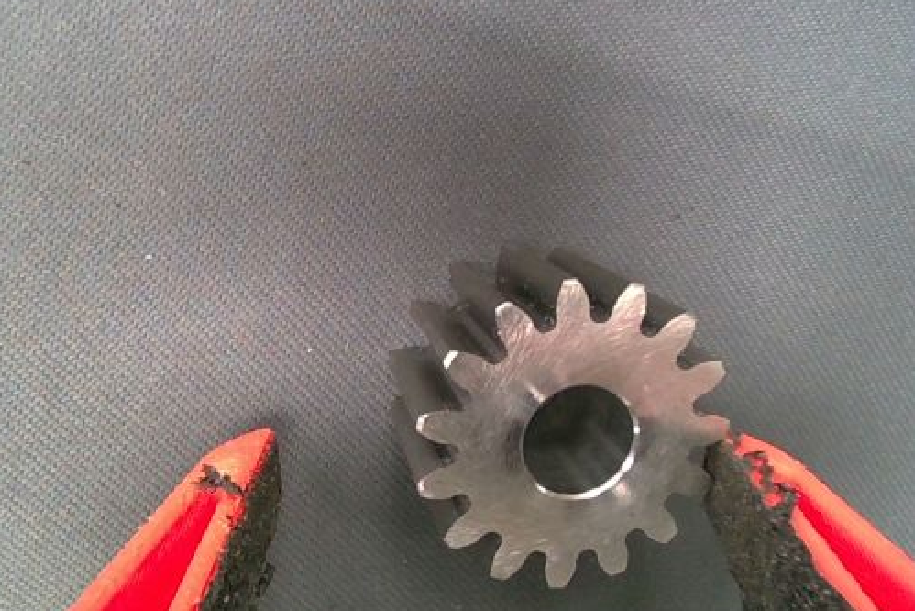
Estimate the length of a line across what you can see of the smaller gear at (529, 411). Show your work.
Real span ≈ 4.2 cm
Edge pixels: (402, 348), (694, 494)
Apparent span = sqrt((694 - 402)^2 + (494 - 348)^2) = 326 px
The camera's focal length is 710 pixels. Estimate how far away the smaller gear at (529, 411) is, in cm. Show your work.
Depth = focal length * real span / apparent span = 710 * 4.2 / 326 = 9.1 cm
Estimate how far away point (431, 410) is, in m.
0.081
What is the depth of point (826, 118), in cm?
11.8
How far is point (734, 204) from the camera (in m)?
0.118
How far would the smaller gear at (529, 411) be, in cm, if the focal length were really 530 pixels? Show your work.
Depth = focal length * real span / apparent span = 530 * 4.2 / 326 = 6.8 cm
